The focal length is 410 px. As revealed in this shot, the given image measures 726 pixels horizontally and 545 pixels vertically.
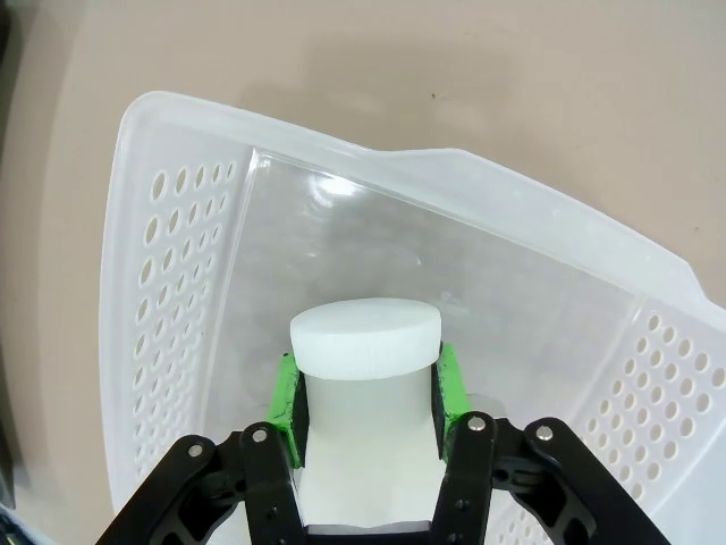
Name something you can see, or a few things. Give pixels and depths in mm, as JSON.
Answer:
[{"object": "lattice basket", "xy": [169, 271], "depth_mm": 117}, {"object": "Erlenmeyer flask", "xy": [366, 333], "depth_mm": 121}]

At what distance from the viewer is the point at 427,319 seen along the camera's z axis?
0.128 m

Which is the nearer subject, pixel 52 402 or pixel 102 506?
pixel 52 402

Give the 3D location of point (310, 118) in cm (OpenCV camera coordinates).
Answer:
(-2.0, -6.1, 14.4)

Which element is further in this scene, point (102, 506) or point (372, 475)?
point (102, 506)

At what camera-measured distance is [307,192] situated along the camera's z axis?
0.504ft

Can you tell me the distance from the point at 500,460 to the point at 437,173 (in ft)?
0.236

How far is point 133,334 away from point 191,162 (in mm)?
52

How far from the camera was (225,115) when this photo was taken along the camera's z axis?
2.90 inches

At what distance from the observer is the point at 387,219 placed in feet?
0.515

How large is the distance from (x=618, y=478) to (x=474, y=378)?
86 mm

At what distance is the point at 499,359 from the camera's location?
0.178 m

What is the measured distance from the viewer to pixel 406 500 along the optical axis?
0.130 meters

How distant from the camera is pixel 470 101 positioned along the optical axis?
0.141m

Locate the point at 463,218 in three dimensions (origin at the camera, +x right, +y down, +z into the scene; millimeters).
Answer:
(39, -25, 156)

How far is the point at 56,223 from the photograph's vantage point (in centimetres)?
15.8

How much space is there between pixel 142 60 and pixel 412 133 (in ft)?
0.378

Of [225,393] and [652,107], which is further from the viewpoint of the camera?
[225,393]
